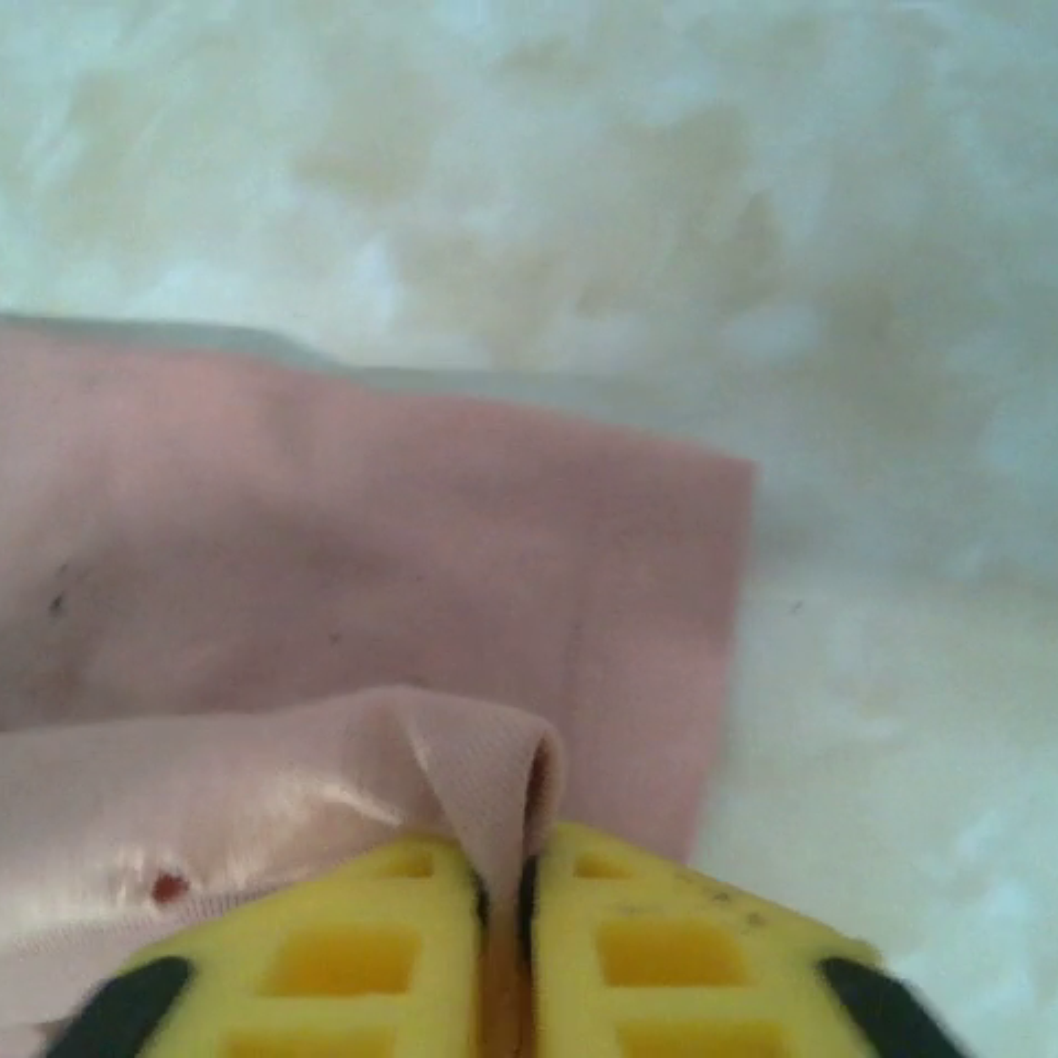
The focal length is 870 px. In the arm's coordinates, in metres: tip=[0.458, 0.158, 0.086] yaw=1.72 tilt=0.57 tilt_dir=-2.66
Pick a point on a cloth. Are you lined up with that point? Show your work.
Cloth: at (175, 627)
Where the gripper would land: (582, 760)
Error right in the picture ≈ -0.081 m
Error up in the picture ≈ 0.024 m
Picture right, in the arm's axes = (cos(yaw), sin(yaw)) = (cos(1.72), sin(1.72)) = (-0.149, 0.989)
Picture up, in the arm's axes = (-sin(yaw), cos(yaw)) = (-0.989, -0.149)
Move = error right * picture right + error up * picture up = -0.081 * (-0.149, 0.989) + 0.024 * (-0.989, -0.149) = (-0.012, -0.084) m
Target = tip + move = (0.458, 0.158) + (-0.012, -0.084) = (0.446, 0.074) m
Distance to move = sqrt((-0.012)^2 + (-0.084)^2) = 0.085 m
Lined up (within 0.02 m)? 0.085 >= 0.02, so no
